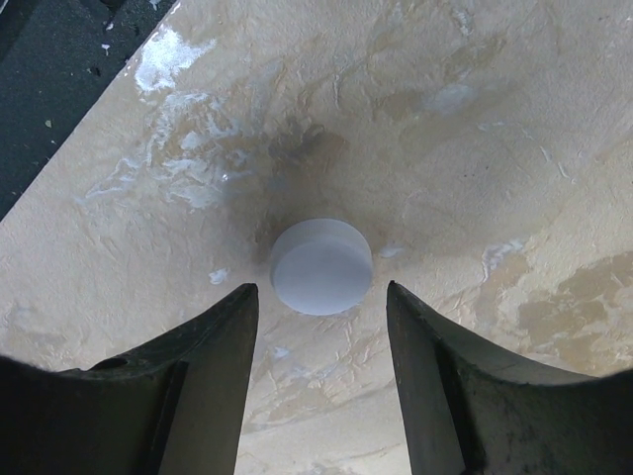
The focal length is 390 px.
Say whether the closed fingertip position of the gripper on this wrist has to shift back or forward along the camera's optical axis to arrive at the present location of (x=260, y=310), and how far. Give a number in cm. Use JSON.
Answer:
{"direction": "forward", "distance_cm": 2.3}

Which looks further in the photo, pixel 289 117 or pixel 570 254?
pixel 570 254

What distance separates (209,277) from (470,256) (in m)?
0.107

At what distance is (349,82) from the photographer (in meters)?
0.118

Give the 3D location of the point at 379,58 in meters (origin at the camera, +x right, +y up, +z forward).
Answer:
(0.016, 0.055, 0.115)

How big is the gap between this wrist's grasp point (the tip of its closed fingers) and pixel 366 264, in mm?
22

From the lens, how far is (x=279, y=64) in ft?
0.376

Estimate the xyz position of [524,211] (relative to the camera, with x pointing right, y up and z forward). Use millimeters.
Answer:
(76, 12, 147)

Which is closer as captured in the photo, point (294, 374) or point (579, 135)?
point (579, 135)

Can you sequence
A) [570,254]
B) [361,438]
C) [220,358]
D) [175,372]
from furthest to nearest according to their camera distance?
[361,438]
[570,254]
[220,358]
[175,372]

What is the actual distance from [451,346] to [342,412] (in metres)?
0.155

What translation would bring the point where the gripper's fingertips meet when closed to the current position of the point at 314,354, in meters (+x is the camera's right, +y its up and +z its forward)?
(-0.004, -0.036, 0.041)

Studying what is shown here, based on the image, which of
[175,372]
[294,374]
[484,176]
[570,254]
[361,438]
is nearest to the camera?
[175,372]

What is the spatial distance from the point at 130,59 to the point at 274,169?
53mm

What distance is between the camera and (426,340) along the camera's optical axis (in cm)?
9.0

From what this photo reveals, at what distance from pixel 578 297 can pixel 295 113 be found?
14.9 cm

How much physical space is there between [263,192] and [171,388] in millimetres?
85

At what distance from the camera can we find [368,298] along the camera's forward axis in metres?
0.170

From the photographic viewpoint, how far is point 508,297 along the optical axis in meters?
0.172

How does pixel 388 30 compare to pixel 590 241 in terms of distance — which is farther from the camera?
pixel 590 241

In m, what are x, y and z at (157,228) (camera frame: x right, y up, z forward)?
(-0.063, 0.006, 0.146)

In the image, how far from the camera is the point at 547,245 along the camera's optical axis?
0.157 meters

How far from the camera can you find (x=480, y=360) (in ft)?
0.246

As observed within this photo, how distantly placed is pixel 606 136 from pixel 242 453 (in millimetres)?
251

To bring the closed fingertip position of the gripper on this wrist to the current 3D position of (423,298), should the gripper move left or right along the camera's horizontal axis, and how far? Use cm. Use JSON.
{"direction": "right", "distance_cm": 4.5}

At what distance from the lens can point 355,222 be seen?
147 millimetres

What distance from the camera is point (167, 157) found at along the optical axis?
0.130m
